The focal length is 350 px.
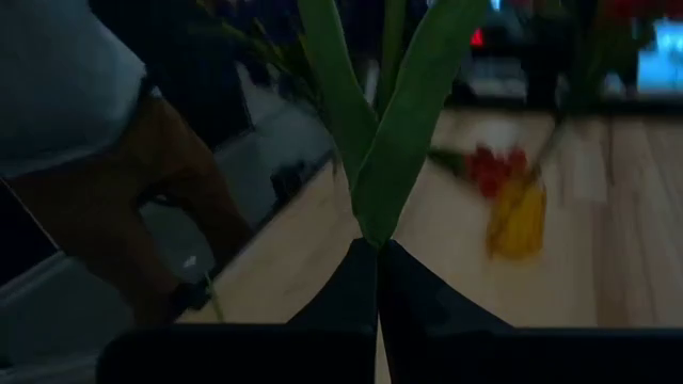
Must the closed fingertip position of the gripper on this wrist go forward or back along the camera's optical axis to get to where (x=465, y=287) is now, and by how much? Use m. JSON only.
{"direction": "forward", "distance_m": 0.302}

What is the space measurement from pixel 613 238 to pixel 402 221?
10.65 inches

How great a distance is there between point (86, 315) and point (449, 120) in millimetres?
1935

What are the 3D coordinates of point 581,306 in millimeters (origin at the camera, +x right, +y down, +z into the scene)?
(256, 122, 370)

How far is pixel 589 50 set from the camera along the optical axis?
32.9cm

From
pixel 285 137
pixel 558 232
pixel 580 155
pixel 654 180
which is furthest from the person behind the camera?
pixel 285 137

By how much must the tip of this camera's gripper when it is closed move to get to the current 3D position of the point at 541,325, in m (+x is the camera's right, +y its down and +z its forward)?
(0.196, 0.120, 0.251)

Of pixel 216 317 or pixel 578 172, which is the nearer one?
pixel 216 317

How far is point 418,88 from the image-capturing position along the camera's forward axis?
0.322ft

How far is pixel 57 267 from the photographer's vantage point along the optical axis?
2028mm

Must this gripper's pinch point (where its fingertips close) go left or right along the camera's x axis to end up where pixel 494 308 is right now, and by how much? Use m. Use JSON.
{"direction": "right", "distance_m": 0.157}

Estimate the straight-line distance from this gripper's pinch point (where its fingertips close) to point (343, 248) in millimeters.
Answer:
391

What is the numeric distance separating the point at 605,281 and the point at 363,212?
417 mm

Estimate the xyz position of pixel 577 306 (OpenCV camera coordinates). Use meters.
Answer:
(0.252, 0.122, 0.371)

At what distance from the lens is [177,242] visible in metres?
2.025

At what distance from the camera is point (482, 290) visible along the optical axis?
405 mm

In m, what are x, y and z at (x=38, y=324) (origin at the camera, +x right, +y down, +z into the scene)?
(-1.508, 0.647, 1.695)

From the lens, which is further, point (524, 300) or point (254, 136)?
point (254, 136)

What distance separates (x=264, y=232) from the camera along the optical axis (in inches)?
21.71

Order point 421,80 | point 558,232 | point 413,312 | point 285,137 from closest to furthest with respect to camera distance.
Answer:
1. point 413,312
2. point 421,80
3. point 558,232
4. point 285,137

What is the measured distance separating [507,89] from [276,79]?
65.3 centimetres

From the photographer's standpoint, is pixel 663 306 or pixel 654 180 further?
pixel 654 180

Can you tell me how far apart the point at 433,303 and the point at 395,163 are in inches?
1.93

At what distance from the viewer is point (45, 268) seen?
6.404 feet

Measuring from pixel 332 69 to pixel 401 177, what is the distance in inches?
1.54

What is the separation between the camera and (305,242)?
0.516 m

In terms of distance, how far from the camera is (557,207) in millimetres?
500
